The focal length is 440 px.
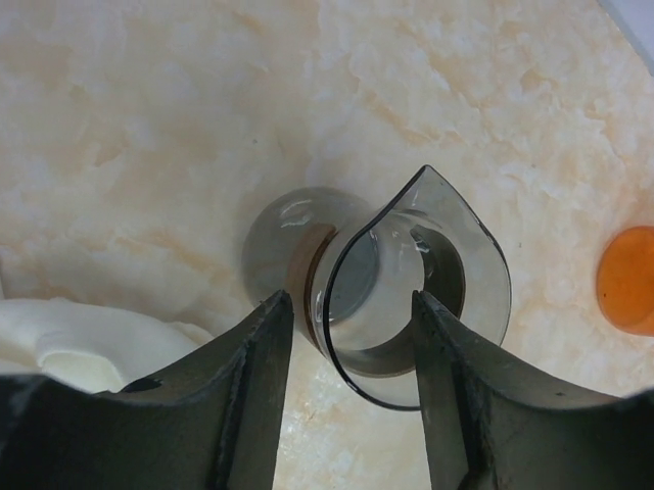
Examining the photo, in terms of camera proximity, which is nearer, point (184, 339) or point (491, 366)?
point (491, 366)

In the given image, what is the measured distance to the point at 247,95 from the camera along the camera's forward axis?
0.25 metres

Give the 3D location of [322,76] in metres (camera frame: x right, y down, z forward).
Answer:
(-0.003, -0.101, 0.264)

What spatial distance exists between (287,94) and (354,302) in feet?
0.43

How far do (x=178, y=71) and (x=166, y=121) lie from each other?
28 millimetres

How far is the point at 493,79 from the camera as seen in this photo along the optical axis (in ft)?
0.98

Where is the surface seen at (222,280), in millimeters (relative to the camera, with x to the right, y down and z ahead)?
(-59, 20, 255)

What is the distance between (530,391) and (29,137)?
0.813ft

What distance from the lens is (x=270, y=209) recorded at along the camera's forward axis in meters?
0.26

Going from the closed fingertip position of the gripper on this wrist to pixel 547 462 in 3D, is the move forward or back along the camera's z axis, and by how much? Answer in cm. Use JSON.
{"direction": "back", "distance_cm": 9.7}

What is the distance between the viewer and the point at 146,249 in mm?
242

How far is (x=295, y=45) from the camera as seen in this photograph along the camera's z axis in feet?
0.85

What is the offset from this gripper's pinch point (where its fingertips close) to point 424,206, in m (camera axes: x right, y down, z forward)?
(0.026, -0.033, 0.006)

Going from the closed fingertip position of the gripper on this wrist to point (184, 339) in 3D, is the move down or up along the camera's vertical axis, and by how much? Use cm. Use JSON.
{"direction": "down", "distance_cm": 3.0}

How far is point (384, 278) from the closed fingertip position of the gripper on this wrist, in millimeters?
140

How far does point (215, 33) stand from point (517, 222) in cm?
23.4

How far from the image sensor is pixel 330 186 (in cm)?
27.0

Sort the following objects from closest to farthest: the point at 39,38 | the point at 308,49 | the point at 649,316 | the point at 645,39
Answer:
the point at 39,38 < the point at 308,49 < the point at 649,316 < the point at 645,39

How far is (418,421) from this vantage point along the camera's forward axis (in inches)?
11.86

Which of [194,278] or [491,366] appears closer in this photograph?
[491,366]

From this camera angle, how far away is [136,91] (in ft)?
0.77

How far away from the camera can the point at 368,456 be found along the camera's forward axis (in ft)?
0.96

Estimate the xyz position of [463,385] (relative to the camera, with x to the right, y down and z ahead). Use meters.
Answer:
(0.025, 0.026, 0.080)

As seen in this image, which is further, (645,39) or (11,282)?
(645,39)

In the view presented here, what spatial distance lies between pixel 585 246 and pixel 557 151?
7.9 cm

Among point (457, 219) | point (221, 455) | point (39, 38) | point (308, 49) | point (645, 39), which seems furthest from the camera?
point (645, 39)

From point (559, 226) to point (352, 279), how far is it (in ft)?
0.57
